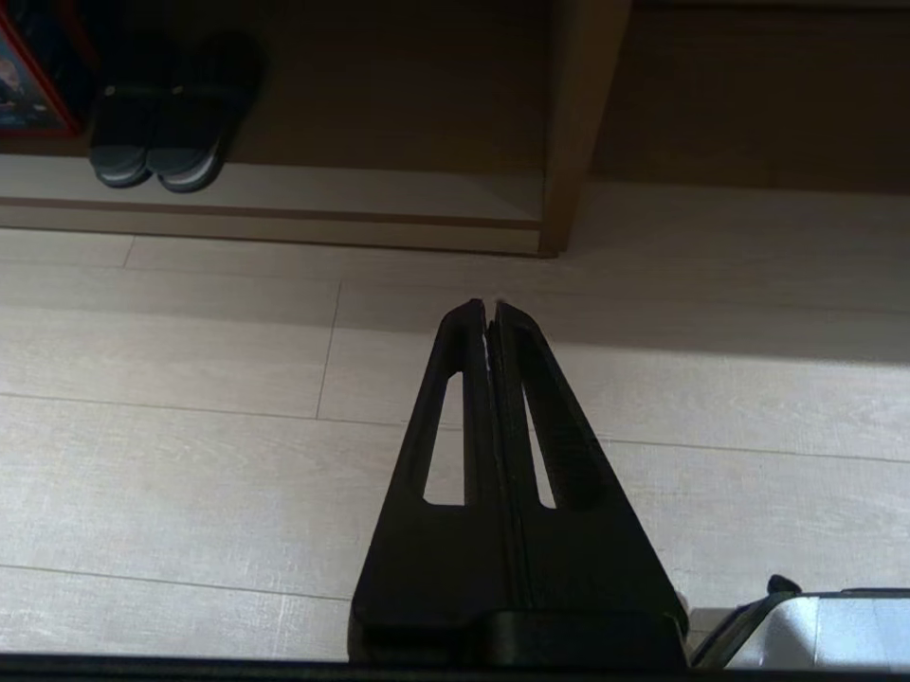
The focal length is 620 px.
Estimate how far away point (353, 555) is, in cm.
67.7
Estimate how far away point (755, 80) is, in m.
0.953
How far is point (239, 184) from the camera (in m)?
0.817
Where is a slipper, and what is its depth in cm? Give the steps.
Pixel: (214, 93)
Endpoints: (171, 95), (237, 126)
Size in pixels = √((237 − 171)² + (126 − 95)²) = 73 px
Real size ≈ 10.0 cm
Distance = focal length × real size ÷ size in pixels = 620 × 10.0 ÷ 73 = 84.9 cm
